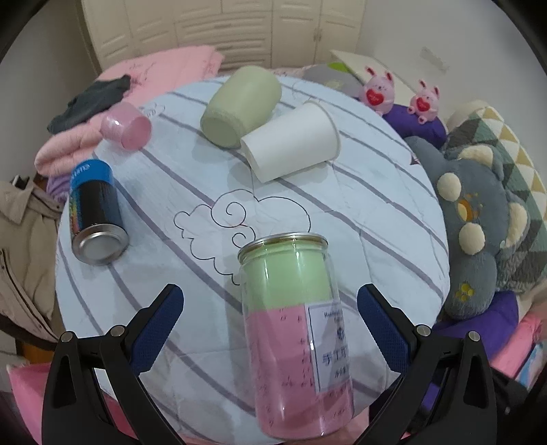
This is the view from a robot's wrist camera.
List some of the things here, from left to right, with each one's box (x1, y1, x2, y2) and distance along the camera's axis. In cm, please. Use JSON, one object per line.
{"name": "pink plastic cup", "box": [100, 102, 151, 151], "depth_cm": 20.9}
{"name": "light green cup", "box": [201, 66, 281, 148], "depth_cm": 21.1}
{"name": "light green cup", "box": [238, 233, 339, 316], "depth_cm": 12.0}
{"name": "white paper cup", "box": [241, 101, 341, 182], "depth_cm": 18.6}
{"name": "pink bunny toy", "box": [359, 66, 395, 116], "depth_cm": 46.8}
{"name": "pink bunny toy", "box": [408, 79, 440, 125], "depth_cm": 49.6}

